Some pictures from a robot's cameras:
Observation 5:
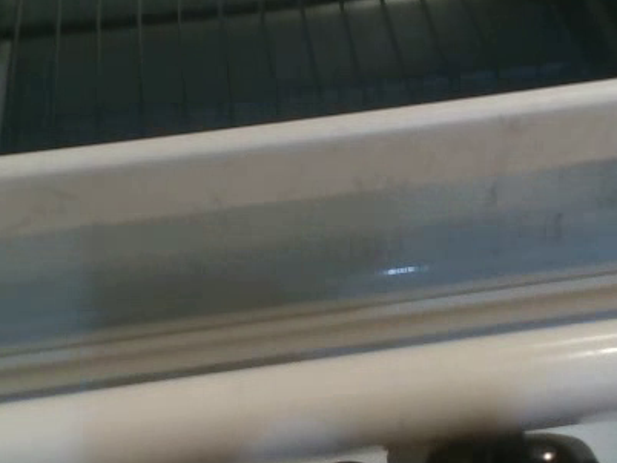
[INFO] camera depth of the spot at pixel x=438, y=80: 22 in
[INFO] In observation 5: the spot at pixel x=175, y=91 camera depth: 22 in
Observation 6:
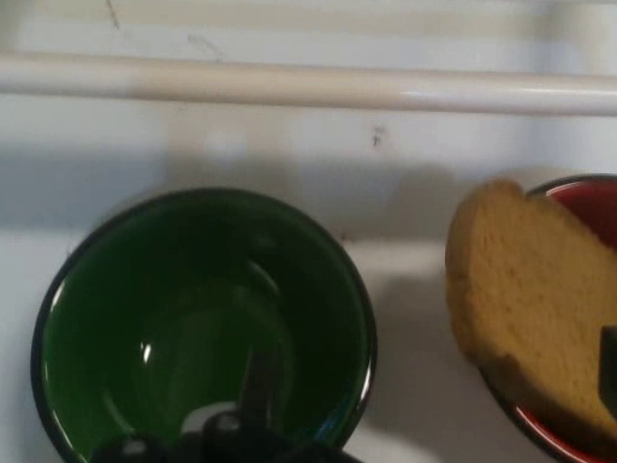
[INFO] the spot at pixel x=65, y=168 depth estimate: 17 in
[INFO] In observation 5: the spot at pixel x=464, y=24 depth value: 23 in
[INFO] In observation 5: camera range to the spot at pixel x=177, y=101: 22 in
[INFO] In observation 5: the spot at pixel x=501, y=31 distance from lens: 23 in
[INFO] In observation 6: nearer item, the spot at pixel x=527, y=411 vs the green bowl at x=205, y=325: the spot at pixel x=527, y=411
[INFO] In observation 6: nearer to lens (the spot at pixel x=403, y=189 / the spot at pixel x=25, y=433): the spot at pixel x=25, y=433
